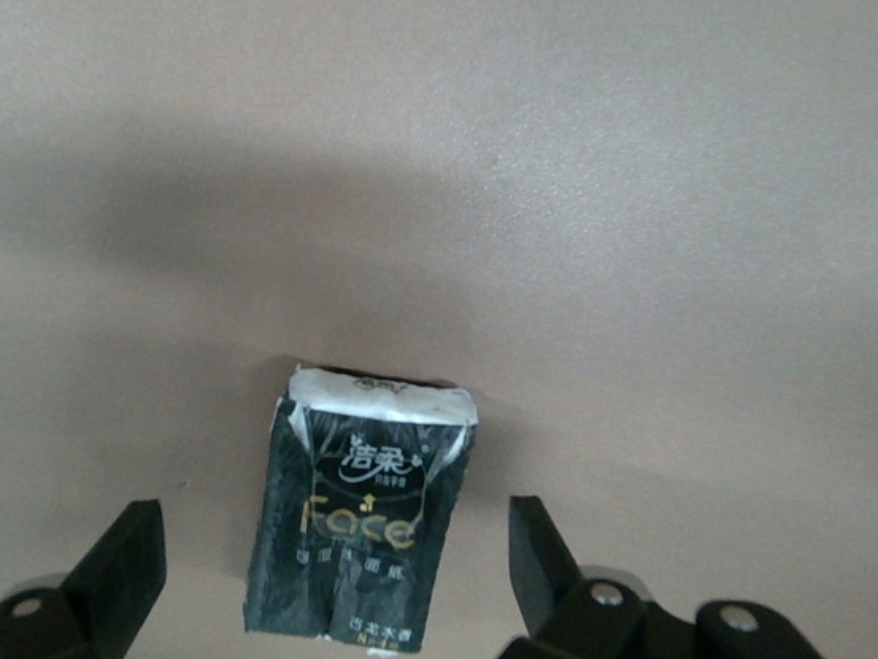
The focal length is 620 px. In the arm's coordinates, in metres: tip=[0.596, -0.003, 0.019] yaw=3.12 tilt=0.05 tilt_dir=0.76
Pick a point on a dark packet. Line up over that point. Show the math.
Dark packet: at (359, 523)
Spot straight below the gripper: (336, 511)
Gap right in the image ~ 0.006 m
Gap up in the image ~ -0.002 m
Image right, in the arm's axes = (cos(yaw), sin(yaw)) = (cos(3.12), sin(3.12)) = (-1.000, 0.022)
Image up, in the arm's axes = (-sin(yaw), cos(yaw)) = (-0.022, -1.000)
Move = gap right * image right + gap up * image up = 0.006 * (-1.000, 0.022) + (-0.002) * (-0.022, -1.000) = (-0.006, 0.002) m
New position = tip + move = (0.596, -0.003) + (-0.006, 0.002) = (0.590, -0.001) m
Distance to move = sqrt((-0.006)**2 + 0.002**2) = 0.006 m
Lined up before moving (within 0.02 m)? 0.006 < 0.02, so yes
